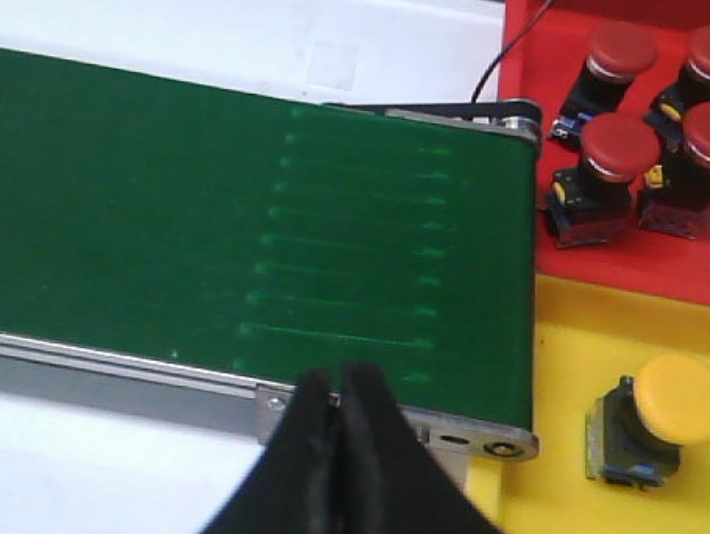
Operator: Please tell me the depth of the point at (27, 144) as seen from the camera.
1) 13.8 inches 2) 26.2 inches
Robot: 1
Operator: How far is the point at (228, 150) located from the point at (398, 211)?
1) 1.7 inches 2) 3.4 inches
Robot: 2
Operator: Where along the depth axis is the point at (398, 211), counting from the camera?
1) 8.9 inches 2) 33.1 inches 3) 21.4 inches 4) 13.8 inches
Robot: 4
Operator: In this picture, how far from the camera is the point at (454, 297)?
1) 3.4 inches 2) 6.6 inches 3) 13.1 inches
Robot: 3
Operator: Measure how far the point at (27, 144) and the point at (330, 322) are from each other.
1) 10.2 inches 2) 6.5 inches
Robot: 2
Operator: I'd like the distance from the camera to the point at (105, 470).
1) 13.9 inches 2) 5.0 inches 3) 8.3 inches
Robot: 1
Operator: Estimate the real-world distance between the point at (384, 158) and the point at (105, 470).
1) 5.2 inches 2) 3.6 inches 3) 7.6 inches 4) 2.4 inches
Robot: 3
